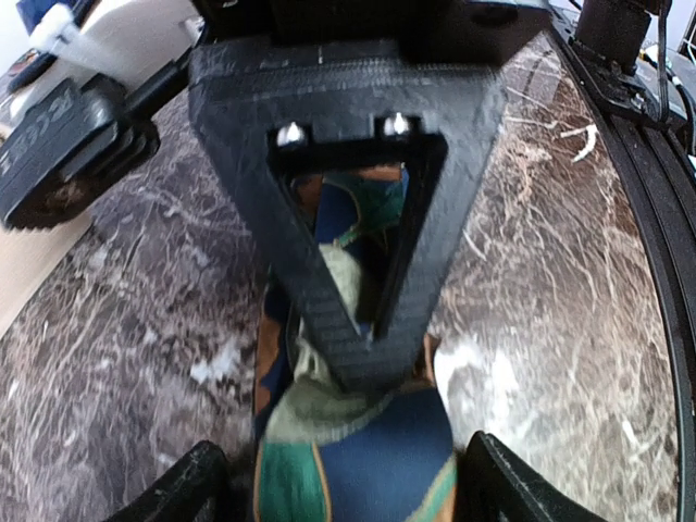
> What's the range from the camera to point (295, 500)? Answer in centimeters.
about 7.2 centimeters
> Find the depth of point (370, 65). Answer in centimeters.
about 6.5 centimeters
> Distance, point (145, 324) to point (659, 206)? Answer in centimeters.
about 25.6 centimeters
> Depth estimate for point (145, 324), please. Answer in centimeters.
about 12.3 centimeters
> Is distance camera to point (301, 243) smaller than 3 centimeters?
no
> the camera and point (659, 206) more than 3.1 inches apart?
yes
